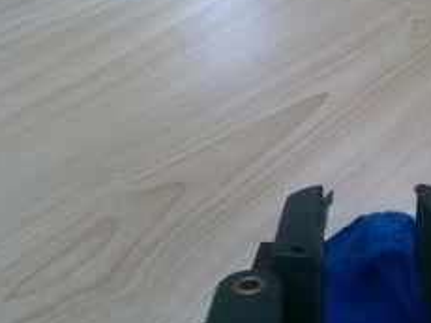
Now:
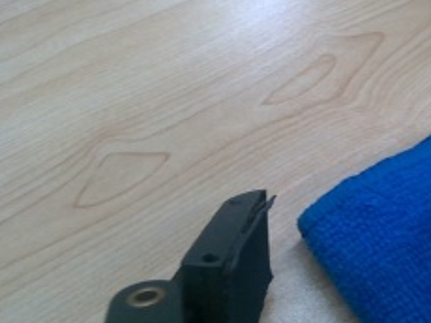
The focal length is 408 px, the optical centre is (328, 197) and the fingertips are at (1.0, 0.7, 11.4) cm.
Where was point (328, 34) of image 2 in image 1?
[117, 189]
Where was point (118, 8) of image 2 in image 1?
out of view
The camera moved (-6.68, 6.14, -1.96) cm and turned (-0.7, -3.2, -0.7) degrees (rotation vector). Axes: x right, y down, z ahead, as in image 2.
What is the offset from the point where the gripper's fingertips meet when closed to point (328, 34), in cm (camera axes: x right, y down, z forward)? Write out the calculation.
Match in image 1: (117, 189)
Lens distortion: small
Corrected for the turn = (117, 189) rotated by (0.7, 3.2, 0.7) degrees = (145, 182)
Disparity in x = 145 − 328 = -183 px
Pixels from centre = 145 − 328 = -183 px
Depth = (focal length × move right − pixels from centre × move ahead) ÷ disparity = (408 × (-6.68) − (-183) × (-1.96)) ÷ (-183) = (-2725.44 − 358.68) ÷ (-183) = -3084.12 ÷ (-183) = 16.9 cm
Right of the camera = (x − centre x) × depth ÷ focal length = (328 − 328) × 16.9 ÷ 408 = 0.0 cm
Down from the camera = (y − centre y) × depth ÷ focal length = (34 − 197) × 16.9 ÷ 408 = -6.8 cm
Offset = (right, down, depth) − fingertips = (0.0, -6.8, 16.9) − (1.0, 0.7, 11.4) = (-1.0, -7.5, 5.5) cm
Would the fingertips close on that exact spot? no
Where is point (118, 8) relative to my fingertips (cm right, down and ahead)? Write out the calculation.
Match in image 1: out of view, so can't triangulate
Depth ≈ 16.3 cm
Right of the camera = (x − centre x) × depth ÷ focal length = (118 − 328) × 16.3 ÷ 408 = -8.4 cm
Down from the camera = (y − centre y) × depth ÷ focal length = (8 − 197) × 16.3 ÷ 408 = -7.6 cm
Offset = (right, down, depth) − fingertips = (-8.4, -7.6, 16.3) − (1.0, 0.7, 11.4) = (-9.4, -8.3, 4.9) cm
Would the fingertips close on that exact spot? no
